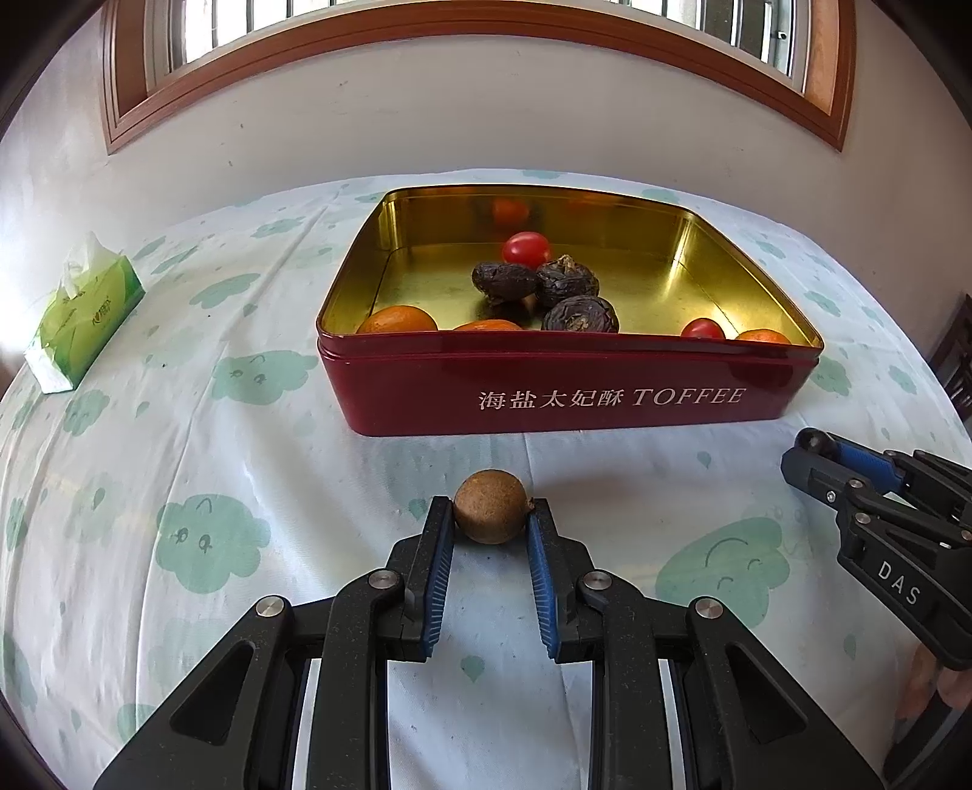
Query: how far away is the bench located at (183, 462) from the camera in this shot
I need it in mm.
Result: 136 mm.
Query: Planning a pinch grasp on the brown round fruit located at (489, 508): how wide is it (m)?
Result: 0.023 m.
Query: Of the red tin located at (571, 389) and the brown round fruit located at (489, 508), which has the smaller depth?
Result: The brown round fruit.
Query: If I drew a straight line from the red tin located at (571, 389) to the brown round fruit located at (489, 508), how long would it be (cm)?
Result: 5.5 cm.
